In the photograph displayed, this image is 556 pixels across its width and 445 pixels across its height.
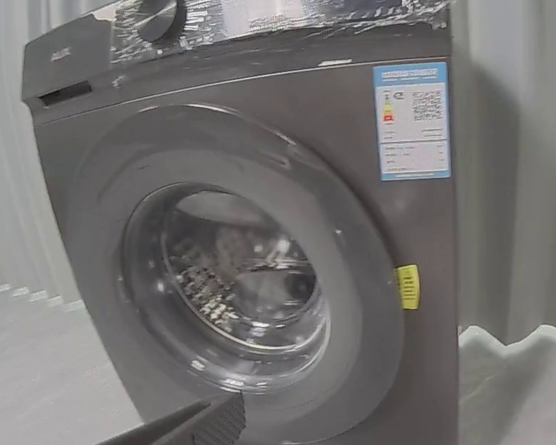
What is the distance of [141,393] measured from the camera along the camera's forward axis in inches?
26.38

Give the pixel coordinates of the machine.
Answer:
(252, 235)

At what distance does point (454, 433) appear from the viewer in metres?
0.440

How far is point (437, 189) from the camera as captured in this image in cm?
33.6

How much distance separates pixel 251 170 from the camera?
1.376 feet

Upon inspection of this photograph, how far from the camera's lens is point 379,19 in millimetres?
296

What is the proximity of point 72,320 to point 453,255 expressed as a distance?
1635mm

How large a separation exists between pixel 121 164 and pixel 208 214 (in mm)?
138

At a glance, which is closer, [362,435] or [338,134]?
[338,134]

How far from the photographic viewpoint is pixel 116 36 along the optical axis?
0.424 metres

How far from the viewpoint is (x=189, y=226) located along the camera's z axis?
22.79 inches

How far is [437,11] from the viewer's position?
0.272m

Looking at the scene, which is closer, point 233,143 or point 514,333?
point 233,143

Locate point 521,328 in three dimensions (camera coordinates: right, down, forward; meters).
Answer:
(0.620, 0.295, 0.823)

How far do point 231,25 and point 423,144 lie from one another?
0.223m

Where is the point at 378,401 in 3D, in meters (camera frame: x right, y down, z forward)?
(0.122, 0.242, 0.463)

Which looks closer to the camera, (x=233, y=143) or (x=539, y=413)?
(x=233, y=143)

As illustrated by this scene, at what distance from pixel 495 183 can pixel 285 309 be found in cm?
54.5
